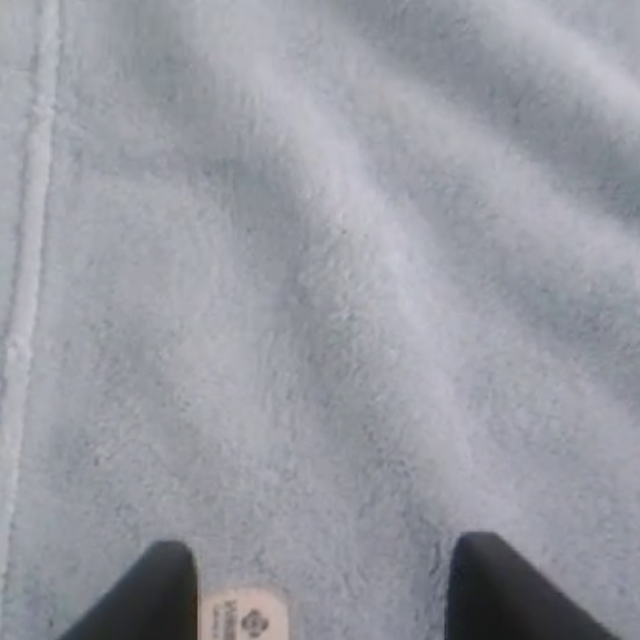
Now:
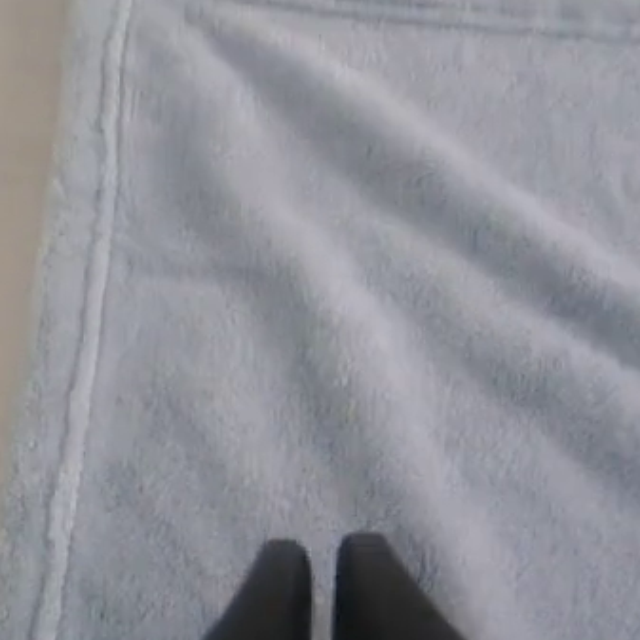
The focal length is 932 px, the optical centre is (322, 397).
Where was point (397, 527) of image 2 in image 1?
[408, 504]
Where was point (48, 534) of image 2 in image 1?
out of view
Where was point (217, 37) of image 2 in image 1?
out of view
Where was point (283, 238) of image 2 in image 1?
[267, 119]
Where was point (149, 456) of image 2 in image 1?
[105, 417]
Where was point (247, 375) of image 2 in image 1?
[224, 309]
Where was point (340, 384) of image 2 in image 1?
[339, 320]
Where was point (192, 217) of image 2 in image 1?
[151, 93]
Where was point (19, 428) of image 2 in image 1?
out of view
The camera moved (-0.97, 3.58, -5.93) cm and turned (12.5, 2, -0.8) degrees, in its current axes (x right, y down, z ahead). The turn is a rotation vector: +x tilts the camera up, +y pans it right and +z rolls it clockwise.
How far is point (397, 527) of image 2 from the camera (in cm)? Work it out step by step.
Match in image 1: (408, 504)
Lens distortion: small
With the camera's turn undone = (408, 504) rotated by (-12.5, -2, 0.8) degrees = (376, 719)
Parallax in y = 719 − 527 = 192 px
Pixels from centre = 719 − 397 = 322 px
Depth = (focal length × move down − pixels from centre × move ahead) ÷ parallax = (932 × 3.58 − 322 × (-5.93)) ÷ 192 = (3336.56 − (-1909.46)) ÷ 192 = 5246.02 ÷ 192 = 27.3 cm
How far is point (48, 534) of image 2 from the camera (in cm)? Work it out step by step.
Match in image 1: out of view, so can't triangulate
Depth by eye ≈ 26.9 cm
